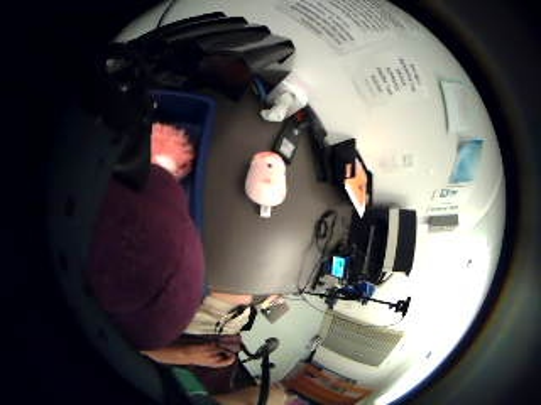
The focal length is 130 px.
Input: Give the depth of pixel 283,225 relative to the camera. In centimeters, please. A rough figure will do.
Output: 41 cm
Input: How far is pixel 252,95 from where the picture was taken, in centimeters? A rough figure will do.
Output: 37 cm
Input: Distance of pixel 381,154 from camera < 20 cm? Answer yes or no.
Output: no
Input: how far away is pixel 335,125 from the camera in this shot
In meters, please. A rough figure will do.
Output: 0.51 m
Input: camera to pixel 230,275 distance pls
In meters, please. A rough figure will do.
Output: 0.29 m
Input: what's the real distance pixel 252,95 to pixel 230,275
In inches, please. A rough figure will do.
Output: 23 in
